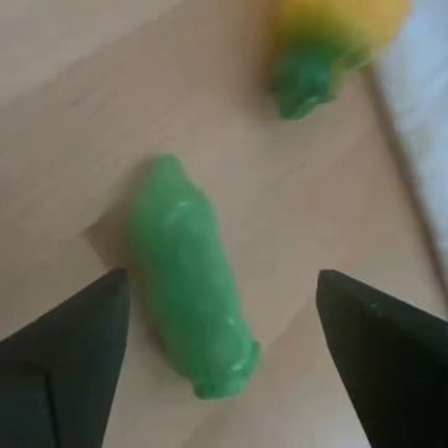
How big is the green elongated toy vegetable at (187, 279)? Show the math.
Actual span: about 8.4 cm
Edge pixels: (151, 171), (227, 396)
Span in pixels = sqrt((227 - 151)^2 + (396 - 171)^2) = 237 px
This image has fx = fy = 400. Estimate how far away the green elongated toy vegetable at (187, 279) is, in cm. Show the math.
Distance = focal length * actual span / span in pixels = 400 * 8.4 / 237 = 14.2 cm
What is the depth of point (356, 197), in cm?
20.9
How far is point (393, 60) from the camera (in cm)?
20.3
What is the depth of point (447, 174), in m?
0.24
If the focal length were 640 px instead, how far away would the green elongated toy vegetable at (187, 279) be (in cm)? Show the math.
Distance = focal length * actual span / span in pixels = 640 * 8.4 / 237 = 22.7 cm
